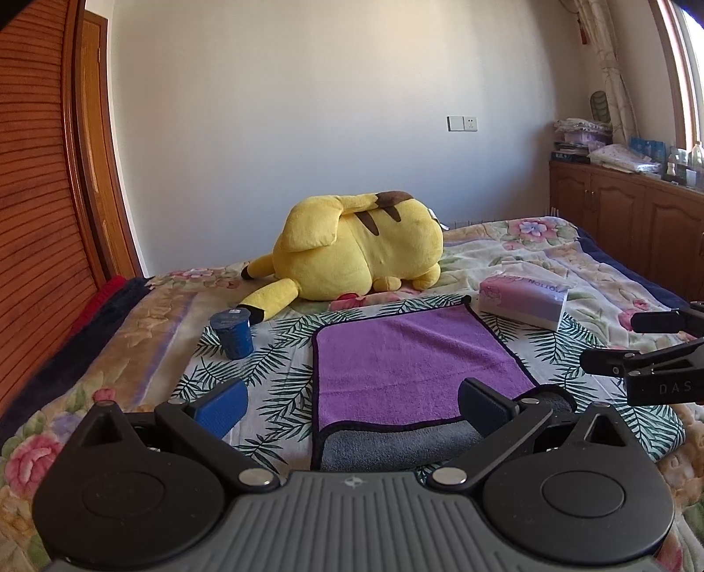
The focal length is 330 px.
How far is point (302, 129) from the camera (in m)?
1.437
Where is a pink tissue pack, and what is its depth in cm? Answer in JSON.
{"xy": [522, 298], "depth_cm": 48.9}
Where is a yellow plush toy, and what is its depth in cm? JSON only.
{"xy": [335, 247], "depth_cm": 65.7}
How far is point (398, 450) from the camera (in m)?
0.294
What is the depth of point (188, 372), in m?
0.461
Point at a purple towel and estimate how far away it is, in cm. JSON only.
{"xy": [392, 372], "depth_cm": 42.9}
